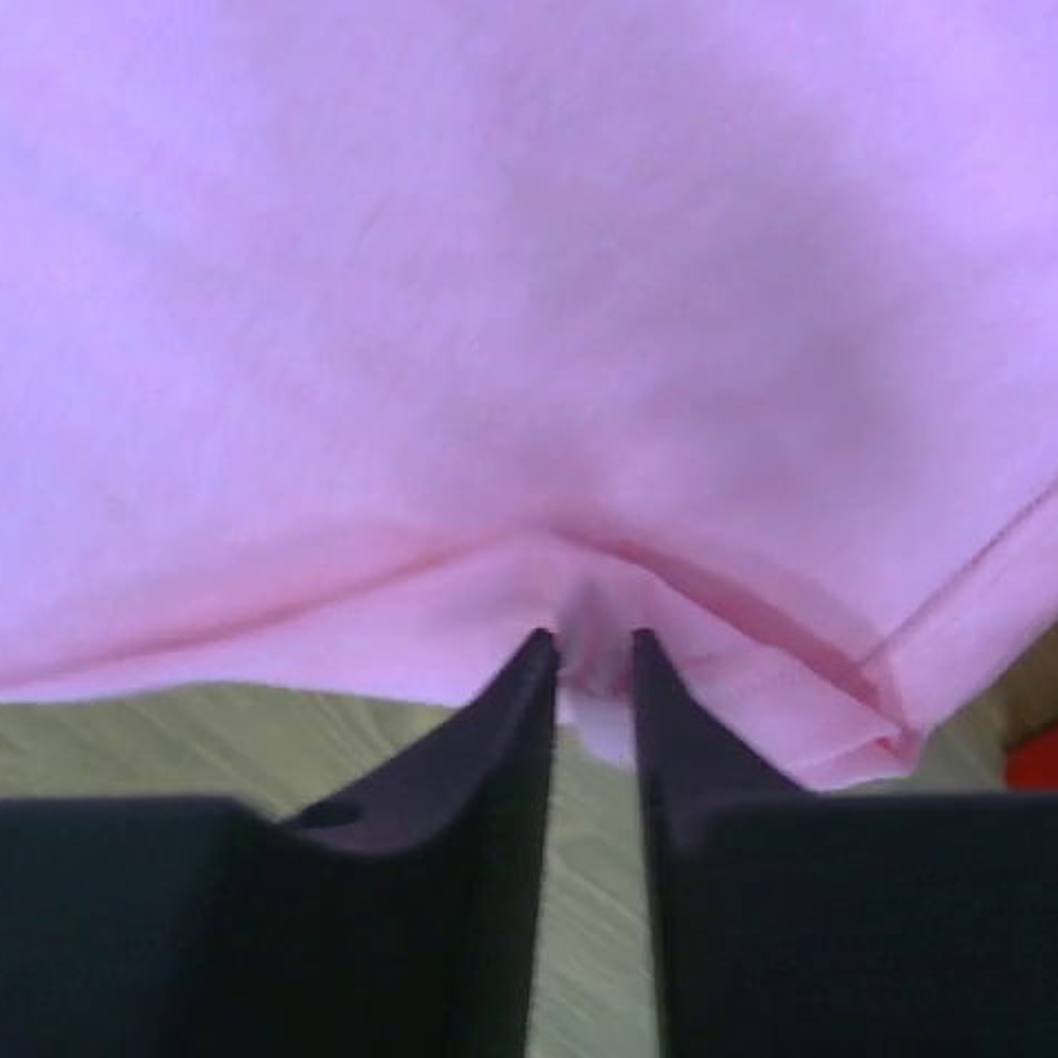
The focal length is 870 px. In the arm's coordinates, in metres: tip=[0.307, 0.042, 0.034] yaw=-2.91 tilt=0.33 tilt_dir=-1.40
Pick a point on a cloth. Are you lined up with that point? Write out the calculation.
Cloth: at (366, 340)
Where the gripper would land: (590, 589)
Gap right in the picture ≈ -0.035 m
Gap up in the picture ≈ 0.048 m
Picture right, in the arm's axes = (cos(yaw), sin(yaw)) = (cos(-2.91), sin(-2.91)) = (-0.973, -0.230)
Picture up, in the arm's axes = (-sin(yaw), cos(yaw)) = (0.230, -0.973)
Move = gap right × picture right + gap up × picture up = -0.035 × (-0.973, -0.230) + 0.048 × (0.230, -0.973) = (0.045, -0.039) m
Target = tip + move = (0.307, 0.042) + (0.045, -0.039) = (0.352, 0.003) m
Distance to move = √(0.045² + (-0.039)²) = 0.060 m
Lined up (within 0.02 m)? 0.060 ≥ 0.02, so no
